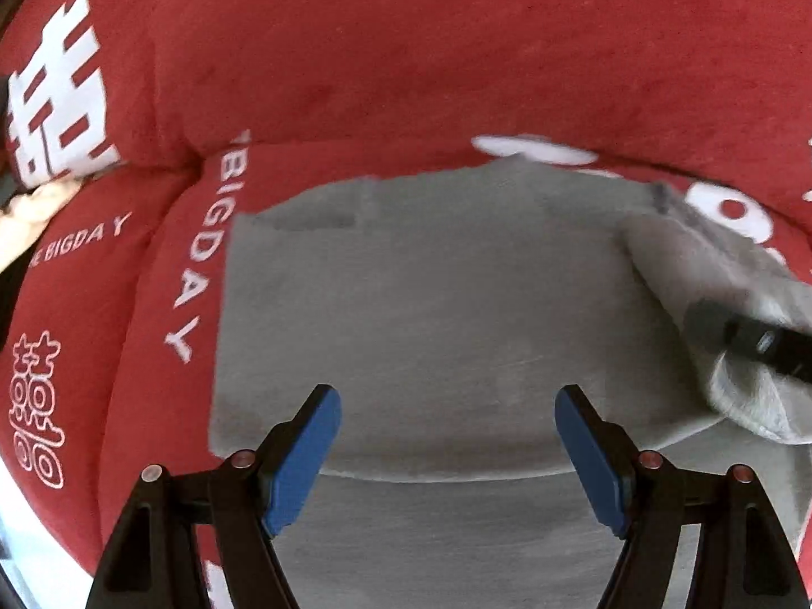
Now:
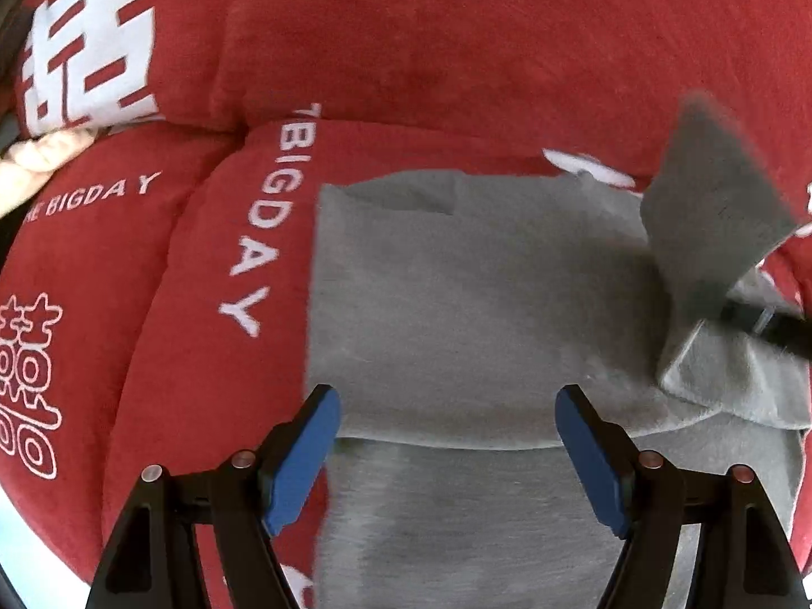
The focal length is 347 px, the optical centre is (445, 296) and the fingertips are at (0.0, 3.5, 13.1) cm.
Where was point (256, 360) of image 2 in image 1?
[188, 384]
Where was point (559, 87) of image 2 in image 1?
[487, 73]
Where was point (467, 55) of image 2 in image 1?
[386, 62]
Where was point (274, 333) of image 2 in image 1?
[201, 359]
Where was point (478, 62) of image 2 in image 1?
[398, 66]
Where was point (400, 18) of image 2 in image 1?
[312, 39]
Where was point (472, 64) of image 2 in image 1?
[392, 69]
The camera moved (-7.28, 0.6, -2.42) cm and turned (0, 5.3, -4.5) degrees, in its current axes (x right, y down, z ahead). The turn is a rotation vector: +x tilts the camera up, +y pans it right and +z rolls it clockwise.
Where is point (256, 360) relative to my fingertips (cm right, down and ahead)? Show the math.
In image 1: (188, 384)
Lens distortion: too large to triangulate
Estimated depth ≈ 18.1 cm
Right of the camera ≈ -11.2 cm
Down from the camera ≈ 3.8 cm
Offset = (right, down, depth) − fingertips = (-11.2, 3.8, 18.1) − (0.0, 3.5, 13.1) = (-11.2, 0.3, 5.0) cm
Would closing now pinch that exact spot? no
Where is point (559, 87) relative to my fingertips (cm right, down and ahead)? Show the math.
In image 1: (487, 73)
Lens distortion: too large to triangulate
Estimated depth ≈ 20.3 cm
Right of the camera ≈ 8.0 cm
Down from the camera ≈ -14.7 cm
Offset = (right, down, depth) − fingertips = (8.0, -14.7, 20.3) − (0.0, 3.5, 13.1) = (8.0, -18.2, 7.2) cm
Would closing now pinch that exact spot? no
